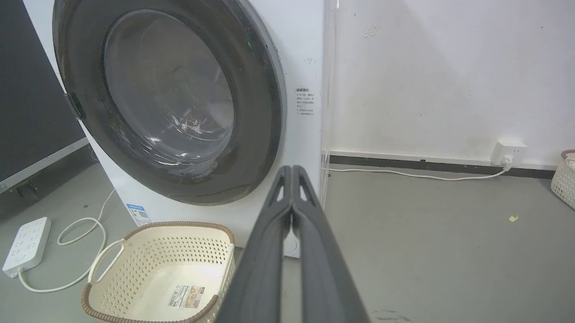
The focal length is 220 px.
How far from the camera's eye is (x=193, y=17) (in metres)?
0.318

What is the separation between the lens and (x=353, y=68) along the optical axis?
80.8 centimetres

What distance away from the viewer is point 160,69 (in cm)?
44.5

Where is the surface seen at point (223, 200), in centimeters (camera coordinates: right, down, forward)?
(-14.1, 8.9, 48.7)

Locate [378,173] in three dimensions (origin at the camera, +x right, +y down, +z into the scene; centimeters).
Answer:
(40.3, 5.8, 96.3)

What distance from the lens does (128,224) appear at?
31.31 inches

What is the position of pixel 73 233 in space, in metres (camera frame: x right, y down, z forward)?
(-0.784, 0.271, 0.774)

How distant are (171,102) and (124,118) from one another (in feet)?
0.396

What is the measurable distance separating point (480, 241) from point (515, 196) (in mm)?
318

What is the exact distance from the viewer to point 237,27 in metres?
0.298

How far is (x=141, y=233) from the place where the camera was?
22.57 inches

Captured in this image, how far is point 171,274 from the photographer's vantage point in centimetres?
61.3

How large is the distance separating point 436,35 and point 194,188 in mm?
869

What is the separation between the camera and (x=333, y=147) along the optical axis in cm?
99.9

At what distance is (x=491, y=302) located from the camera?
0.500 m

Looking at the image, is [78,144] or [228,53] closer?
[228,53]

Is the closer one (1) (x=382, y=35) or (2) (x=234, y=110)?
(2) (x=234, y=110)

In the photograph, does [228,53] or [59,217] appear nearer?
[228,53]

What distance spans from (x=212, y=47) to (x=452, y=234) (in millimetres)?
827

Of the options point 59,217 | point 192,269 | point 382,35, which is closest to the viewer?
point 192,269

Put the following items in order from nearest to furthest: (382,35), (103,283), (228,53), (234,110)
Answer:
1. (228,53)
2. (234,110)
3. (103,283)
4. (382,35)

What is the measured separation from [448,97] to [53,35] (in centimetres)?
110.9

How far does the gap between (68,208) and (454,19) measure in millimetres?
1617
